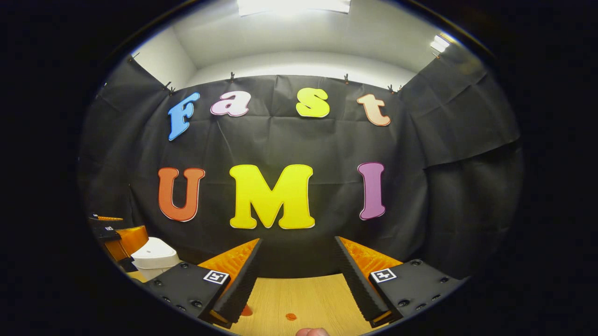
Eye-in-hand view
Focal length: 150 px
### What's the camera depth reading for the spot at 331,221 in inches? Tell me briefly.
23.2 in, roughly.

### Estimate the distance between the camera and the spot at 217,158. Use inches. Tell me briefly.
24.0 in, roughly.

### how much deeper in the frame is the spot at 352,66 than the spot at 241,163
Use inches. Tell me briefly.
by 16.9 in

